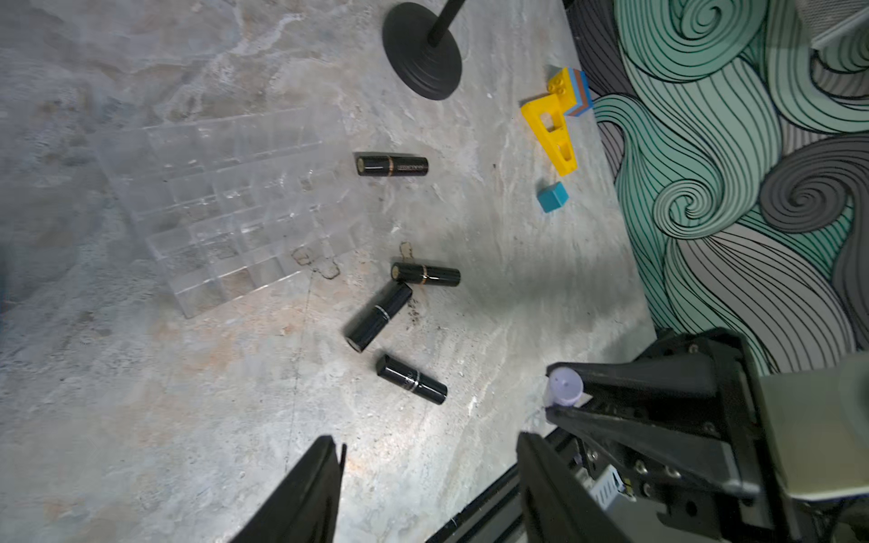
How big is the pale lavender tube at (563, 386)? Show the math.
Physical size ≈ 2.1 cm
Edges: (547, 387), (583, 386)
Apparent size = sqrt((583 - 547)^2 + (387 - 386)^2) = 36 px
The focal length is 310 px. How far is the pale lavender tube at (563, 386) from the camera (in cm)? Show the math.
Depth = focal length * physical size / apparent size = 310 * 2.1 / 36 = 18.1 cm
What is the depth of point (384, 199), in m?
0.330
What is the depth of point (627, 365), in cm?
18.0
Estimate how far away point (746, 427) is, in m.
0.148
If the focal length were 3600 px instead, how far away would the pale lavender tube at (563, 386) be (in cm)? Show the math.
Depth = focal length * physical size / apparent size = 3600 * 2.1 / 36 = 210.0 cm
